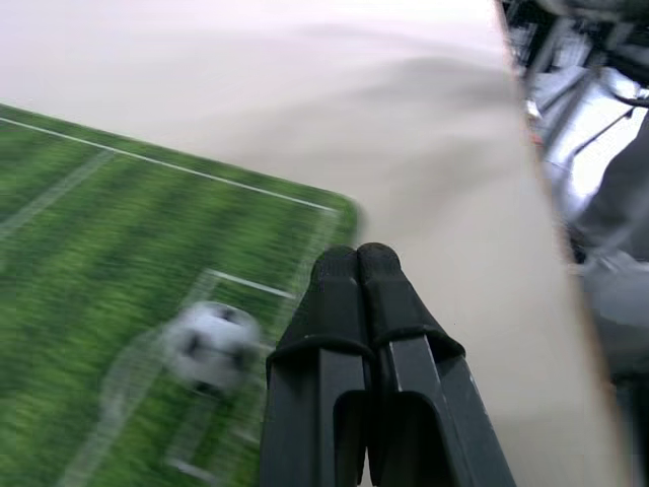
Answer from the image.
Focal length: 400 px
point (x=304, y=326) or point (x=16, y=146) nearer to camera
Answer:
That would be point (x=304, y=326).
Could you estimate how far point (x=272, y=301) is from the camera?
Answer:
The camera is 13.1 cm from point (x=272, y=301).
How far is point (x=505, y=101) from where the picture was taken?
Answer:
The camera is 27.7 cm from point (x=505, y=101).
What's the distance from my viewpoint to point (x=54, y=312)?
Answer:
About 12.1 cm.
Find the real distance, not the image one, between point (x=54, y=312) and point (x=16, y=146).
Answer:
Close to 11.2 cm.
